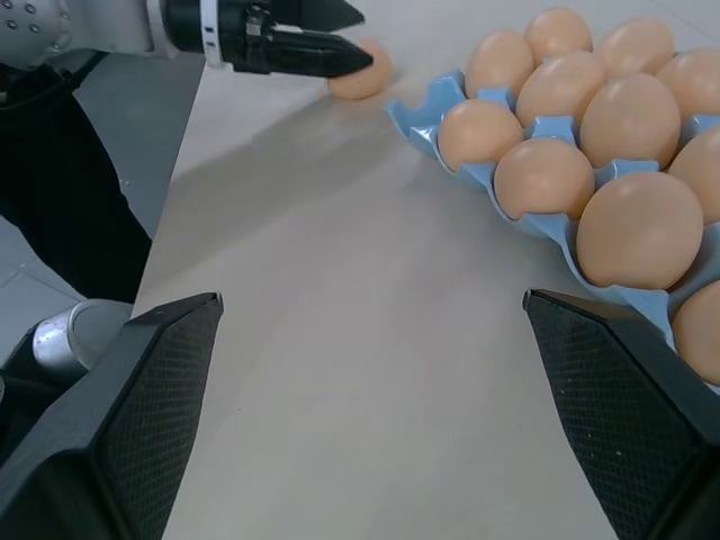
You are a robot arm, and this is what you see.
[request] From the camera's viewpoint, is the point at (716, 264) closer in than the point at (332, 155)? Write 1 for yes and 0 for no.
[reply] 1
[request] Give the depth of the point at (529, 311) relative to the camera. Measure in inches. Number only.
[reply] 4.1
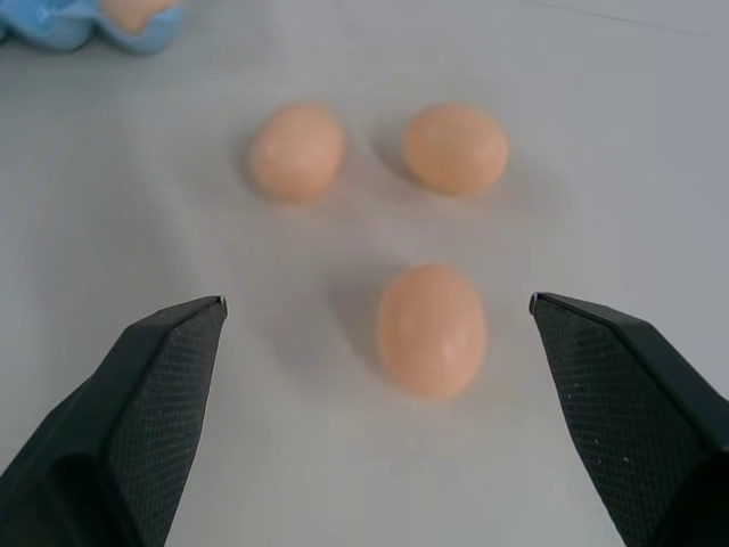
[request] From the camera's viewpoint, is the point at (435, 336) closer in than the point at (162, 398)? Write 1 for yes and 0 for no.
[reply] 0
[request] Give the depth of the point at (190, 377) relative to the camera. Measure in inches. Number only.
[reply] 3.2
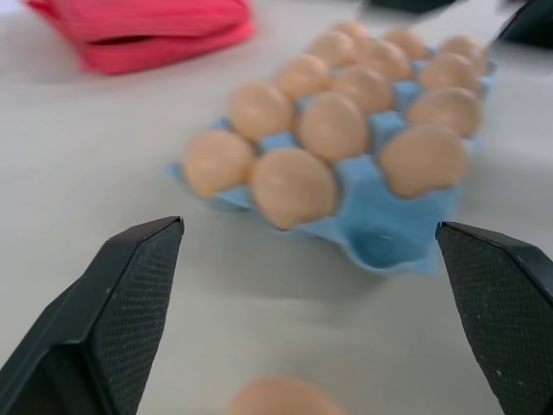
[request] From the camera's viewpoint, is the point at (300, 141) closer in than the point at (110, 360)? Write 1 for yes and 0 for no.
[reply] 0
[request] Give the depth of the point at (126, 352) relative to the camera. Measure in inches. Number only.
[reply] 2.6
